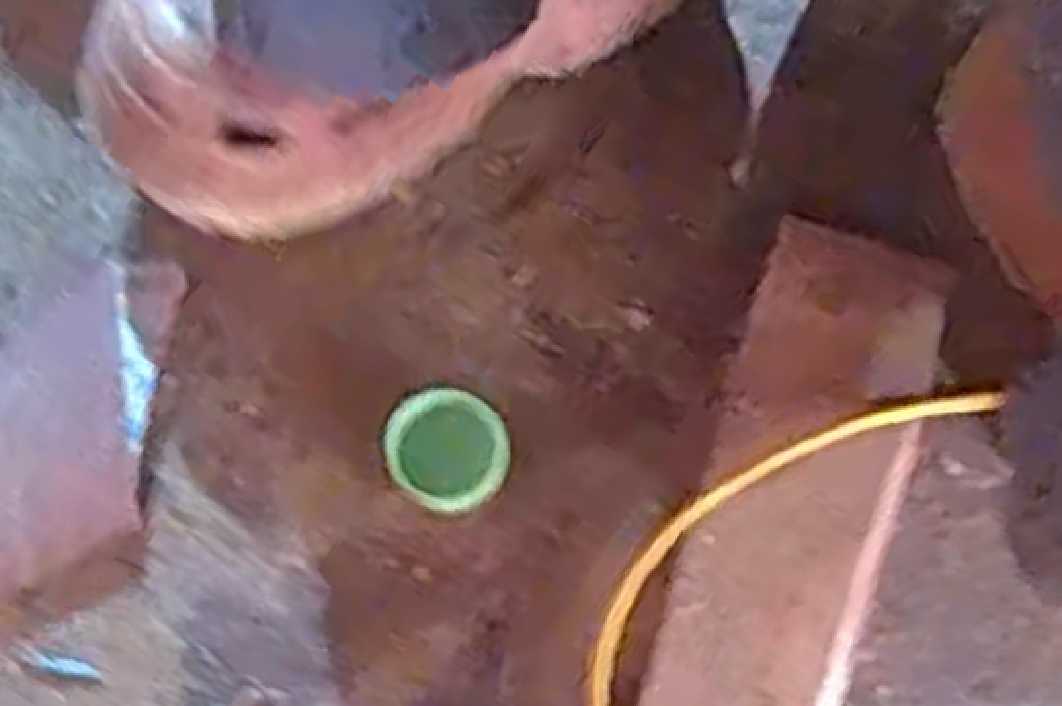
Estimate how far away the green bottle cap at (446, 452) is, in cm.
54.8
